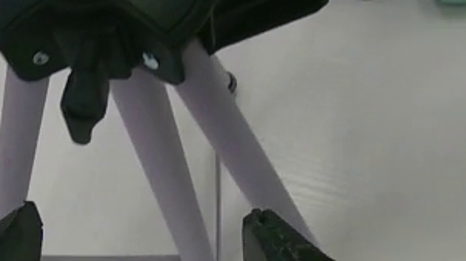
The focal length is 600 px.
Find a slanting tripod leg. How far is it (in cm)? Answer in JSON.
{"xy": [140, 97], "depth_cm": 20.4}
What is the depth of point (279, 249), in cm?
11.3
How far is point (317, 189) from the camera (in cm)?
43.4
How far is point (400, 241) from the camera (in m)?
0.407
